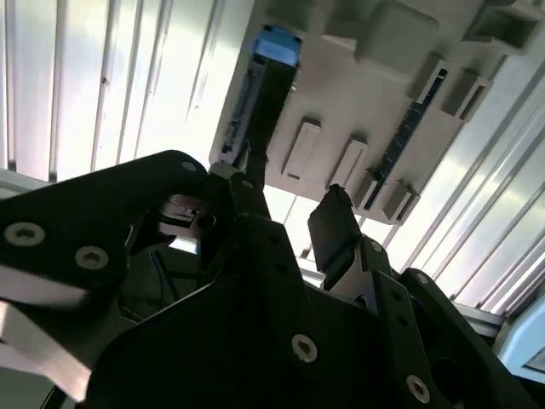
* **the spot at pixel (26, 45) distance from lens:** 285 mm
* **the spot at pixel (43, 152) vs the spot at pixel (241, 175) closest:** The spot at pixel (241, 175)
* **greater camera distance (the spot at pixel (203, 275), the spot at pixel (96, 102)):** The spot at pixel (96, 102)
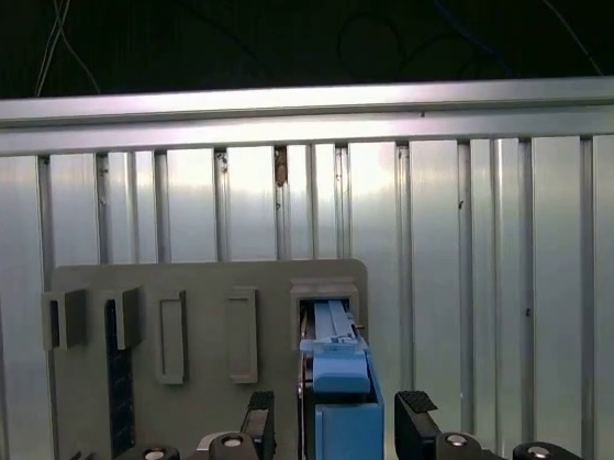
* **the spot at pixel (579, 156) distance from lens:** 283 mm
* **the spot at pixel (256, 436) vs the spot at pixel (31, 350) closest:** The spot at pixel (256, 436)
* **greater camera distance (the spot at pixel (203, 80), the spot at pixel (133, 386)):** The spot at pixel (203, 80)
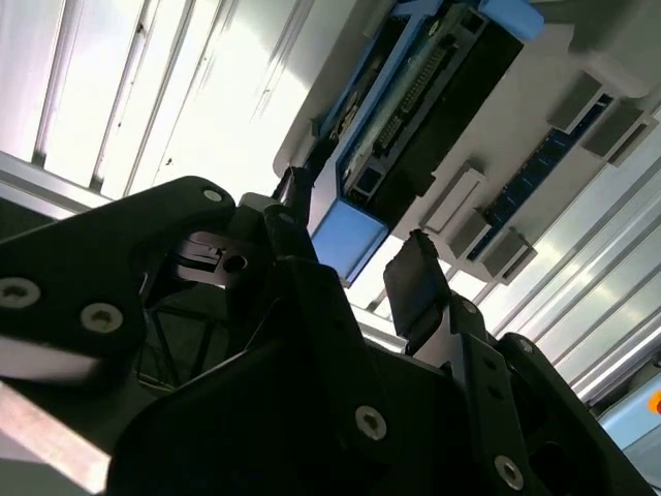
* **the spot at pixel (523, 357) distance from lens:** 109 mm
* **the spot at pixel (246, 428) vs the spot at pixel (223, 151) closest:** The spot at pixel (246, 428)
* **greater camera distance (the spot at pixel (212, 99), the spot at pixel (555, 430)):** The spot at pixel (212, 99)
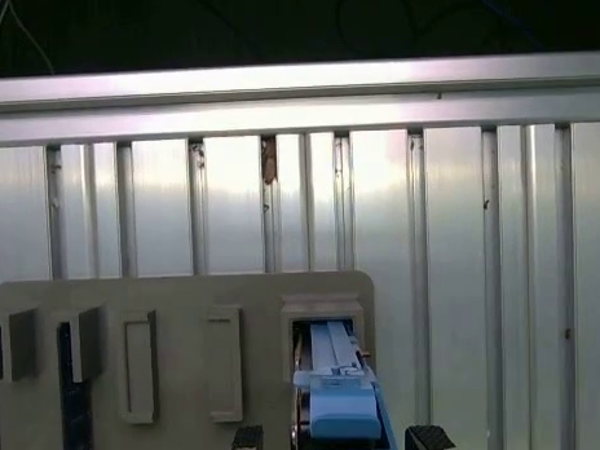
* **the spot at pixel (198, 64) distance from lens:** 1129 mm
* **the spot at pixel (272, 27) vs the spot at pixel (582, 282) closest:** The spot at pixel (582, 282)
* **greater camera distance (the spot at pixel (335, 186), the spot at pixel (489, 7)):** The spot at pixel (489, 7)
